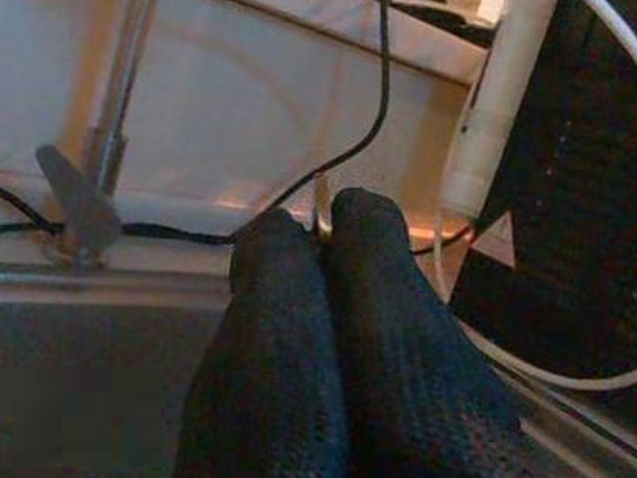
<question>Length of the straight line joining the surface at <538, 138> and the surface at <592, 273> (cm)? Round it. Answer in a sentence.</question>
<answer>Between the surface at <538, 138> and the surface at <592, 273>, the distance is 11 cm.</answer>
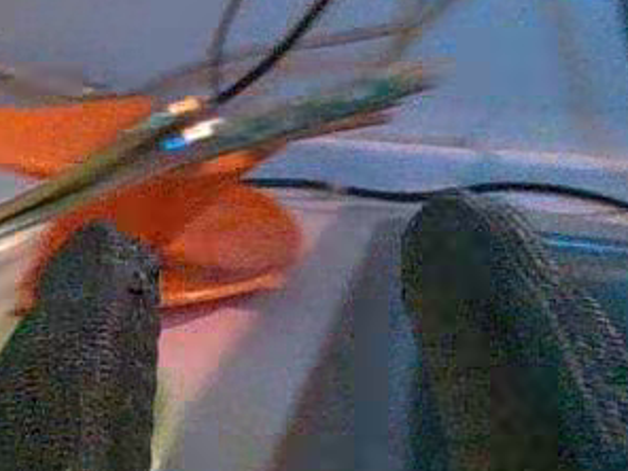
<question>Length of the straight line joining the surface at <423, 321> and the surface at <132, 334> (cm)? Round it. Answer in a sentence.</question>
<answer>Between the surface at <423, 321> and the surface at <132, 334>, the distance is 3 cm.</answer>
